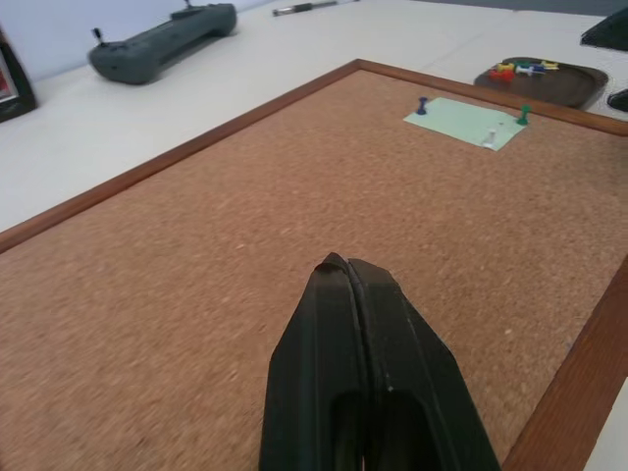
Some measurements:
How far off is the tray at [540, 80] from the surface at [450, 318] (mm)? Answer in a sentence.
The 3D distance between the surface at [450, 318] and the tray at [540, 80] comes to 267 millimetres.
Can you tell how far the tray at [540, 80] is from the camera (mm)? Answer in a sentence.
The depth at the tray at [540, 80] is 322 millimetres.
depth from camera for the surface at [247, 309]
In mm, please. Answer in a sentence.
Seen from the camera, the surface at [247, 309] lies at a depth of 176 millimetres.
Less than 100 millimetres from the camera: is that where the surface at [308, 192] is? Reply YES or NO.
NO
